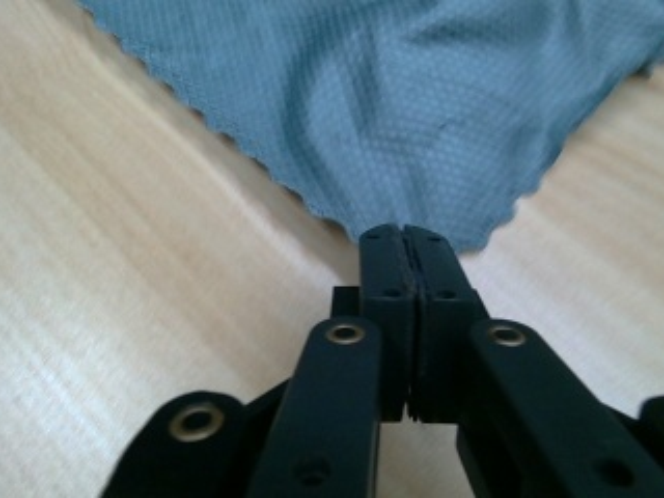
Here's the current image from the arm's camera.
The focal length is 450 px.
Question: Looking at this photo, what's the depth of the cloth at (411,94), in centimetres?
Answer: 13.1 centimetres

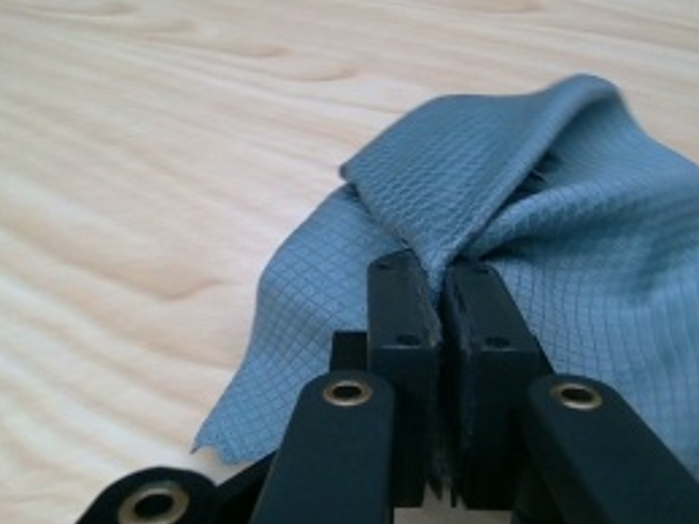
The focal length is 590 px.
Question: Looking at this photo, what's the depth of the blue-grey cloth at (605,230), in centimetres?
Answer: 12.2 centimetres

